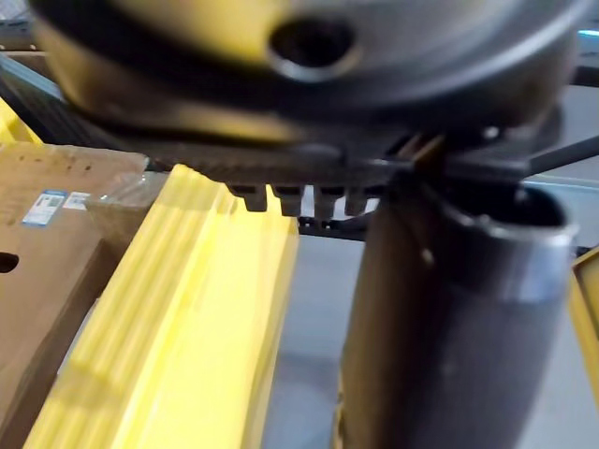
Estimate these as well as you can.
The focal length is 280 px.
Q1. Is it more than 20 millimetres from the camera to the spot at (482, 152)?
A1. yes

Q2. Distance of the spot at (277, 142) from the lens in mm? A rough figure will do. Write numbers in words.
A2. fifty-one millimetres

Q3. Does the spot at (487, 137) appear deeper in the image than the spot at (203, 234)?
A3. no

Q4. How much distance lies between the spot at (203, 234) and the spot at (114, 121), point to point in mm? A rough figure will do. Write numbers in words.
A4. one hundred forty-six millimetres

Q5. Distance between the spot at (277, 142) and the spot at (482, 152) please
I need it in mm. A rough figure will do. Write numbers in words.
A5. thirty-six millimetres

